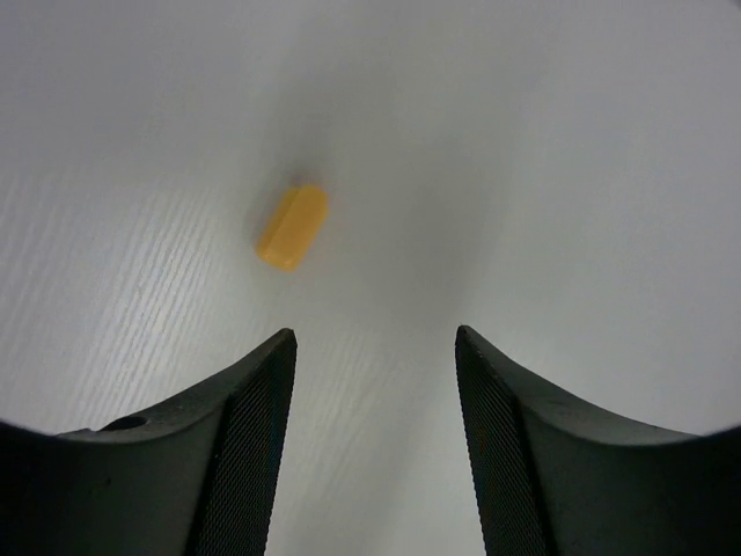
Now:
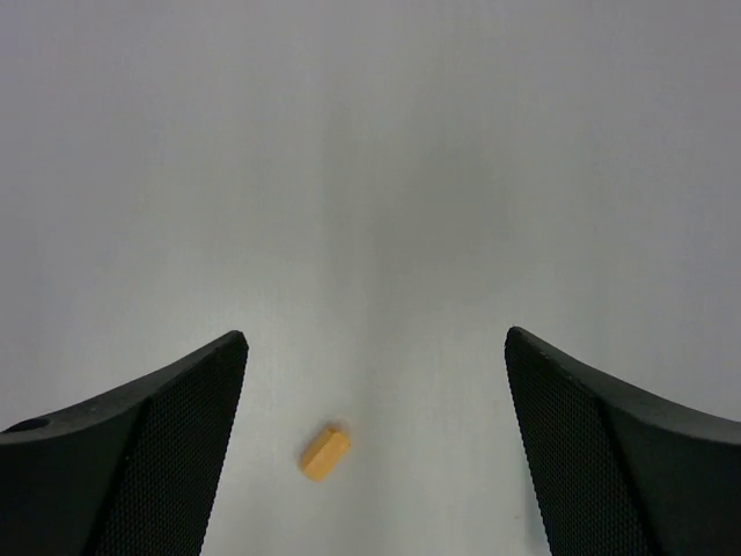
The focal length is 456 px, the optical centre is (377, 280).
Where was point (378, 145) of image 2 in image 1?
[655, 271]
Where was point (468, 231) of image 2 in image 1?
[689, 389]
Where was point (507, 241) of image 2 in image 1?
[715, 410]
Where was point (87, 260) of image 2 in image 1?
[298, 293]
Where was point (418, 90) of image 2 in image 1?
[715, 227]
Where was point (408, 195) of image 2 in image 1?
[657, 334]
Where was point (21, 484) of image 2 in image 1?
on the gripper
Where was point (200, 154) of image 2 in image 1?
[484, 210]
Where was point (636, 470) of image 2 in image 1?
on the gripper
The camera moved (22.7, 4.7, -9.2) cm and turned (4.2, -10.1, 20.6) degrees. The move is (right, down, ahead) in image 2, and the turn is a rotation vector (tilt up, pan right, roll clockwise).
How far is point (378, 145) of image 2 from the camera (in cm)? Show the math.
Same point in image 1: (655, 271)
Lens distortion: small
Corrected for the turn = (655, 271) rotated by (-4.2, 10.1, -20.6) degrees = (757, 180)
Shift in x = 757 - 378 = 379 px
Pixels from centre = 757 - 377 = 380 px
Depth = (focal length * move right - pixels from centre * move ahead) / shift = (456 * 22.7 - 380 * (-9.2)) / 379 = (10351.2 - (-3496)) / 379 = 13847.2 / 379 = 36.5 cm
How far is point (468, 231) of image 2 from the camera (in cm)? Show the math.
Same point in image 1: (689, 389)
Lens distortion: small
Corrected for the turn = (689, 389) rotated by (-4.2, 10.1, -20.6) degrees = (859, 291)
Shift in x = 859 - 468 = 391 px
Pixels from centre = 859 - 377 = 482 px
Depth = (focal length * move right - pixels from centre * move ahead) / shift = (456 * 22.7 - 482 * (-9.2)) / 391 = (10351.2 - (-4434.4)) / 391 = 14785.6 / 391 = 37.8 cm
